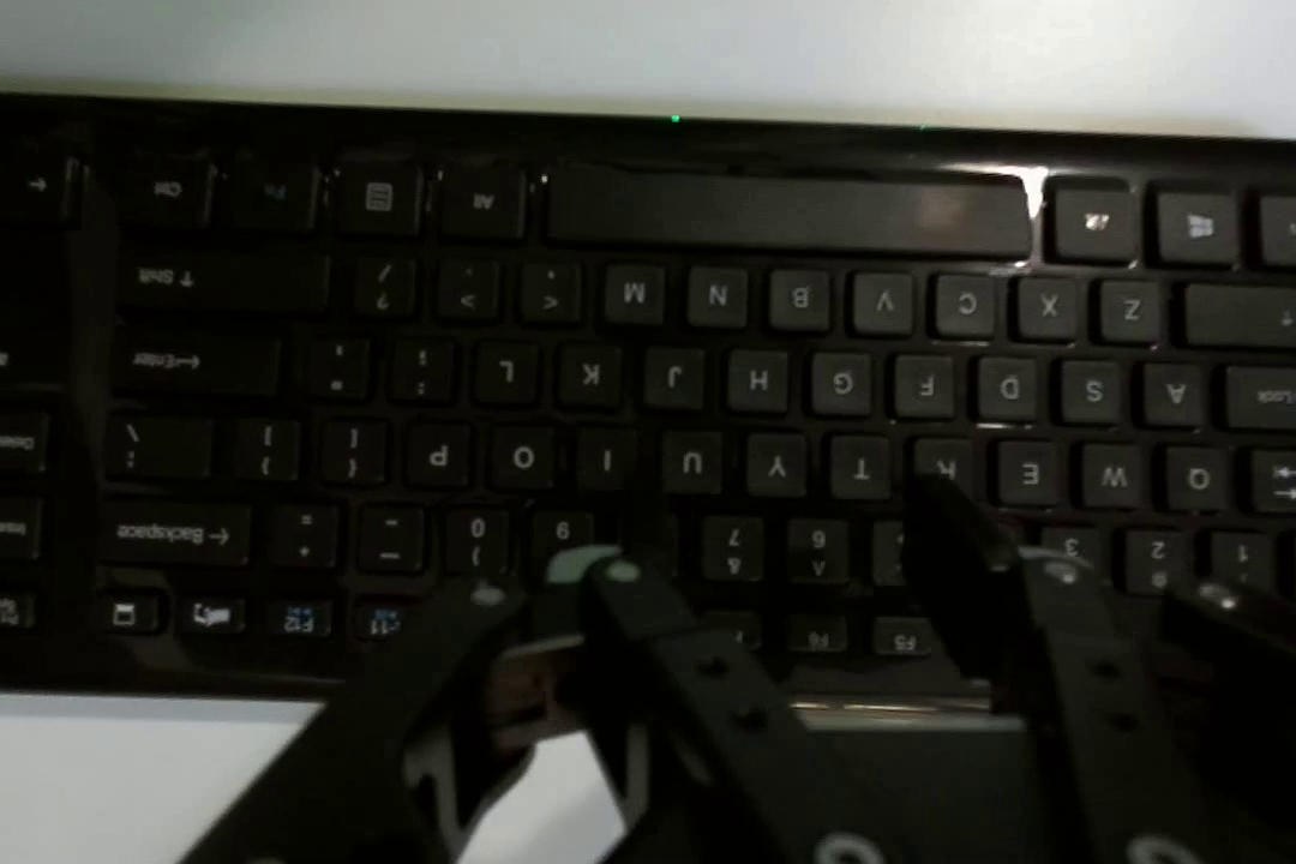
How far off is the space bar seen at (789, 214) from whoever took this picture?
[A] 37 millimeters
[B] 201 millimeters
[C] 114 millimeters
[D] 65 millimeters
[B]
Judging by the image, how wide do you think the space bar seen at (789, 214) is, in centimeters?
1.6 centimeters
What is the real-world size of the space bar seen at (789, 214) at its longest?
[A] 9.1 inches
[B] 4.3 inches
[B]
